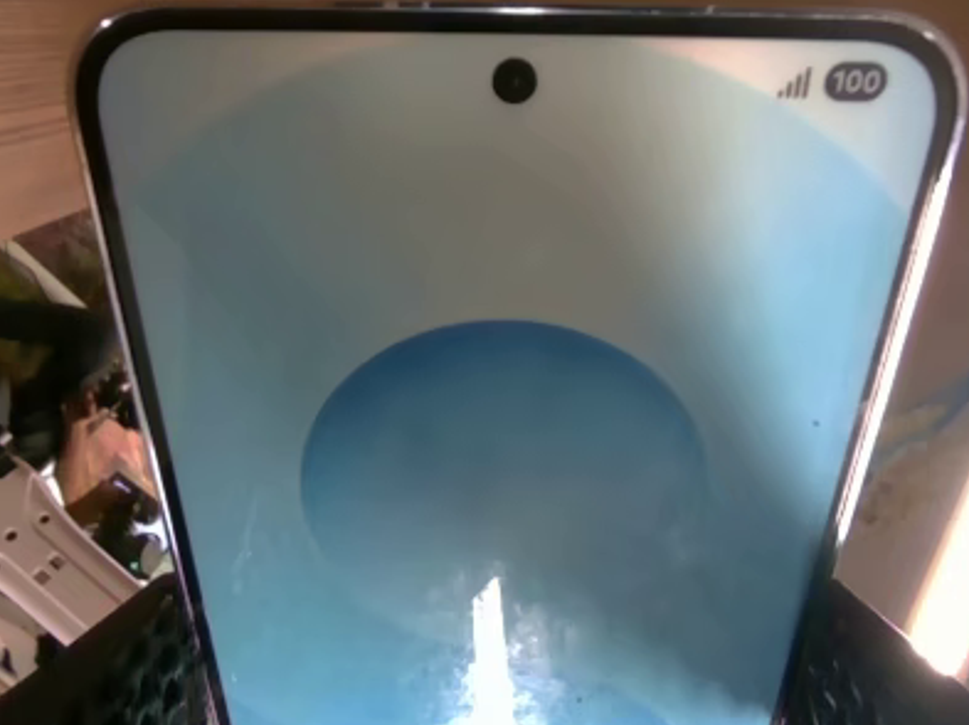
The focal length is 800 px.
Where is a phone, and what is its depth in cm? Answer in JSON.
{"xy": [519, 237], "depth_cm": 6.9}
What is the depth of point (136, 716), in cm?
7.9
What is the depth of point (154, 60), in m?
0.063
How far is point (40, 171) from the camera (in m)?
0.609
